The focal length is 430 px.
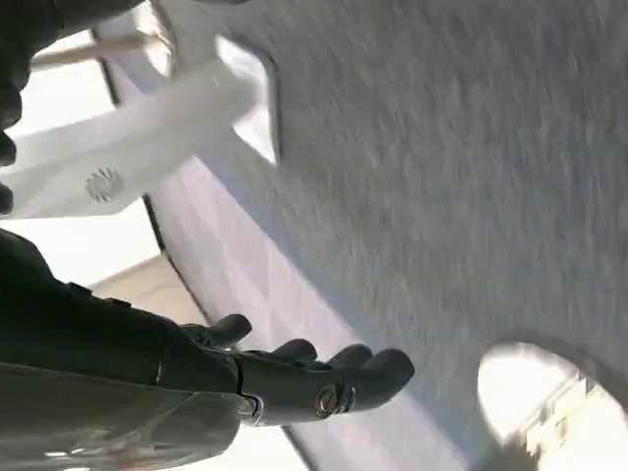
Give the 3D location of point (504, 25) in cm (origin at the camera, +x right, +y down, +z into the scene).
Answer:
(20.6, -22.8, 46.4)

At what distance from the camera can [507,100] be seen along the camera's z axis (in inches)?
19.71

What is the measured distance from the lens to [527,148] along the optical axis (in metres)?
0.509

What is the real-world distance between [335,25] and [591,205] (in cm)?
43.8

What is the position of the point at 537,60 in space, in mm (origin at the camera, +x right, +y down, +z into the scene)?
(236, -186, 456)

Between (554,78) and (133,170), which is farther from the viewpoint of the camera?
(133,170)

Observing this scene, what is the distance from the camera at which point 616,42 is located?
0.395m

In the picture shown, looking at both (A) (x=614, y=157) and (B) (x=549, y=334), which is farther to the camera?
(B) (x=549, y=334)

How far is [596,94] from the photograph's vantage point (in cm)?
42.8

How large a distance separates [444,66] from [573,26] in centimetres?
15.3

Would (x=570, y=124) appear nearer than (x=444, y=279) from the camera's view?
Yes

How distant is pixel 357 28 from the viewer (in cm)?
62.6

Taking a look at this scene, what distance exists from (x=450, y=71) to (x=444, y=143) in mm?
100

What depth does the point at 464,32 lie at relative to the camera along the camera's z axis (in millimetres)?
503

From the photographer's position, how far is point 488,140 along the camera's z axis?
1.790 feet

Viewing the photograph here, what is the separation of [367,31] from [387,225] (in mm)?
332

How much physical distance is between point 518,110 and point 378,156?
0.258 meters

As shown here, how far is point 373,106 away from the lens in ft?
2.215

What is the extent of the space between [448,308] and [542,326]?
6.78 inches

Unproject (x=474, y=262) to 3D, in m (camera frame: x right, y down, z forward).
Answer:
(0.246, 0.042, 0.660)

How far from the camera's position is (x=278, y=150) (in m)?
0.978
